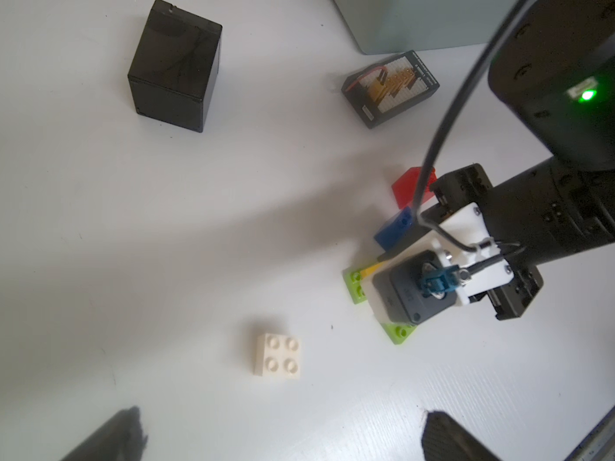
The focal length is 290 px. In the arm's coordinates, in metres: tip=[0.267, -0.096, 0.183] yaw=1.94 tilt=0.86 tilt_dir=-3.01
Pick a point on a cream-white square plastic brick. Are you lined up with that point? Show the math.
Cream-white square plastic brick: at (276, 353)
Going straight down, the gripper lands at: (232, 395)
Offset right in the image ≈ 0.030 m
Offset up in the image ≈ 0.030 m
Image right, in the arm's axes = (cos(yaw), sin(yaw)) = (cos(1.94), sin(1.94)) = (-0.361, 0.933)
Image up, in the arm's axes = (-sin(yaw), cos(yaw)) = (-0.933, -0.361)
Move = offset right × image right + offset up × image up = 0.030 × (-0.361, 0.933) + 0.030 × (-0.933, -0.361) = (-0.039, 0.017) m
Goal = tip + move = (0.267, -0.096) + (-0.039, 0.017) = (0.228, -0.079) m
Distance to move = √((-0.039)² + 0.017²) = 0.043 m
Lined up (within 0.02 m)? 0.043 ≥ 0.02, so no
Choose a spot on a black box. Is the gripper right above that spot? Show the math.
Black box: at (172, 75)
Going straight down, the gripper lands at: (232, 395)
Offset right in the image ≈ -0.075 m
Offset up in the image ≈ 0.262 m
Image right, in the arm's axes = (cos(yaw), sin(yaw)) = (cos(1.94), sin(1.94)) = (-0.361, 0.933)
Image up, in the arm's axes = (-sin(yaw), cos(yaw)) = (-0.933, -0.361)
Move = offset right × image right + offset up × image up = -0.075 × (-0.361, 0.933) + 0.262 × (-0.933, -0.361) = (-0.217, -0.165) m
Goal = tip + move = (0.267, -0.096) + (-0.217, -0.165) = (0.050, -0.261) m
Distance to move = √((-0.217)² + (-0.165)²) = 0.273 m
Lined up (within 0.02 m)? 0.273 ≥ 0.02, so no
